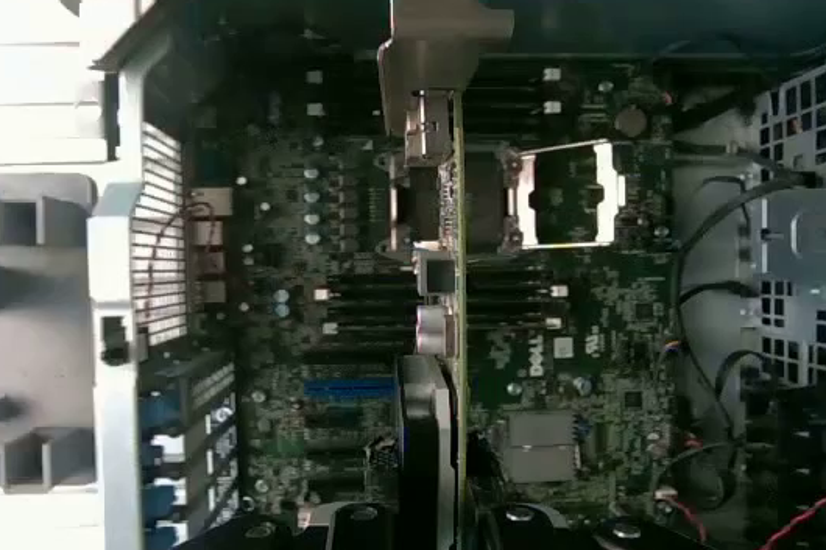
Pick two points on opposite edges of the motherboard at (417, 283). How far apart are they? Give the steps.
True size ≈ 28.4 cm
Edges: (225, 281), (667, 286)
Size in pixels = √((667 − 225)² + (286 − 281)²) = 442 px
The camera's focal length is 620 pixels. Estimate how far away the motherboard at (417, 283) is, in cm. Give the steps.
Depth = focal length × true size ÷ size in pixels = 620 × 28.4 ÷ 442 = 39.8 cm
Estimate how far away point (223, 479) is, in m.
0.36
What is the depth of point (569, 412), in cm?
39.5
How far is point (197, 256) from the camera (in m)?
0.37
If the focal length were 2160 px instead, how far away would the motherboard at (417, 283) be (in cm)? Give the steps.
Depth = focal length × true size ÷ size in pixels = 2160 × 28.4 ÷ 442 = 138.8 cm
